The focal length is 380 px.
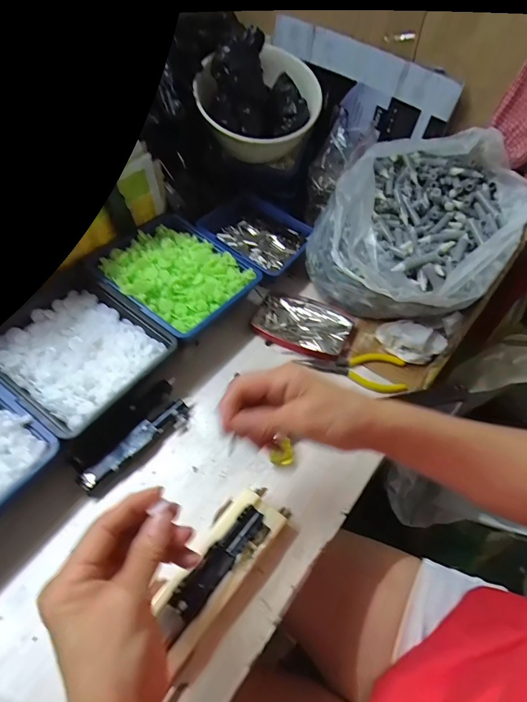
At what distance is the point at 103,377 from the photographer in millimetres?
384

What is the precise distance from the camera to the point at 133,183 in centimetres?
44.6

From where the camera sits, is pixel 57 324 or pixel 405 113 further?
pixel 405 113

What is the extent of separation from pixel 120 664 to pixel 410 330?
1.314 ft

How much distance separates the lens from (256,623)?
293 millimetres

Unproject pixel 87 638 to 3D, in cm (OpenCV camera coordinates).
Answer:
(-8.6, 14.1, 18.4)

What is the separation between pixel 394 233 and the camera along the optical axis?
441 millimetres

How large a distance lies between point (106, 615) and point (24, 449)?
0.598 feet

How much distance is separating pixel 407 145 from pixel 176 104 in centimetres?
29.1

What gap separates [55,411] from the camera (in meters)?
0.358

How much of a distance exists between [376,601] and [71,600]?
32.4 cm

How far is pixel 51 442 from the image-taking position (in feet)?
1.065

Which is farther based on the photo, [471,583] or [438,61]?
[438,61]

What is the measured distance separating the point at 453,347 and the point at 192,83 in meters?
0.464

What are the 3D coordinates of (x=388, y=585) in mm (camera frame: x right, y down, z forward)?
(132, 248, 397)

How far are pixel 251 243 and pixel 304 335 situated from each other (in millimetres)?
160

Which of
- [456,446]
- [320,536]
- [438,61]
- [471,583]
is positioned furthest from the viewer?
[438,61]

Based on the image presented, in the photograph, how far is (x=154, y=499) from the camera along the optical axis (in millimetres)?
240

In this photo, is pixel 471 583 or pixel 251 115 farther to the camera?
pixel 251 115

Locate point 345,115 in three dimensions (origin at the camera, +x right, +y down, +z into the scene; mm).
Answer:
(126, -360, 575)

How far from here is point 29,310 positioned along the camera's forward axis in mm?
408

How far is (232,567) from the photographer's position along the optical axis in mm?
300

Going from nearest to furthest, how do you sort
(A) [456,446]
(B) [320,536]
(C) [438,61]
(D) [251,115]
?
(A) [456,446] → (B) [320,536] → (D) [251,115] → (C) [438,61]
